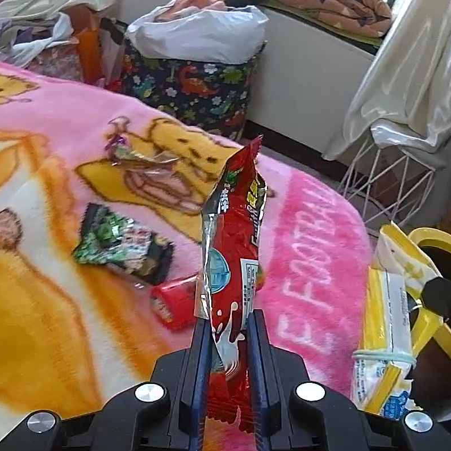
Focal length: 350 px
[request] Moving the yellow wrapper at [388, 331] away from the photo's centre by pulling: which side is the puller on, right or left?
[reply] right
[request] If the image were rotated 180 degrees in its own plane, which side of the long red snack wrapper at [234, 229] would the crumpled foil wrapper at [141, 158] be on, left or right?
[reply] right
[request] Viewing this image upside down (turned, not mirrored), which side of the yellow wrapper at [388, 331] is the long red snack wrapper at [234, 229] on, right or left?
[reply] right
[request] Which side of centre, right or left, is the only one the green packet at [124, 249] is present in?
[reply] left
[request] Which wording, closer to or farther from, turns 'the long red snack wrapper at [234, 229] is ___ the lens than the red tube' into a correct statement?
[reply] closer to
